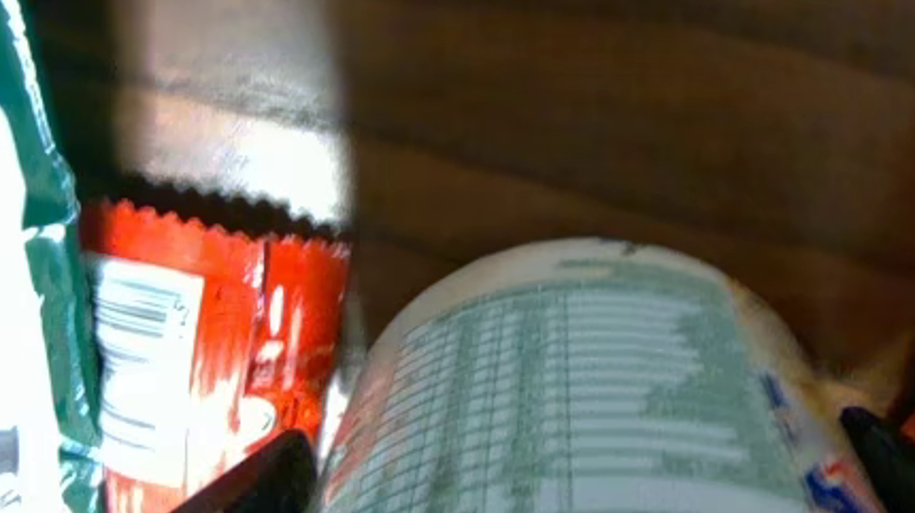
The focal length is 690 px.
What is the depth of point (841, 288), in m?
0.098
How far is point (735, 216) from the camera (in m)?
0.093
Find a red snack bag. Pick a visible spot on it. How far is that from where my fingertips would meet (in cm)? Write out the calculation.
Where the fingertips would meet: pixel (556, 483), depth ≈ 9.5 cm
Red snack bag: pixel (215, 299), depth ≈ 9.2 cm
Forward = object depth − fingertip depth = 9.2 − 9.5 = -0.3 cm
Right of the fingertips ≈ -4.5 cm
Down from the fingertips ≈ -2.6 cm
Distance = √(forward² + right² + down²) = √((-0.3)² + (-4.5)² + (-2.6)²) = 5.2 cm
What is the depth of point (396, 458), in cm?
6.6
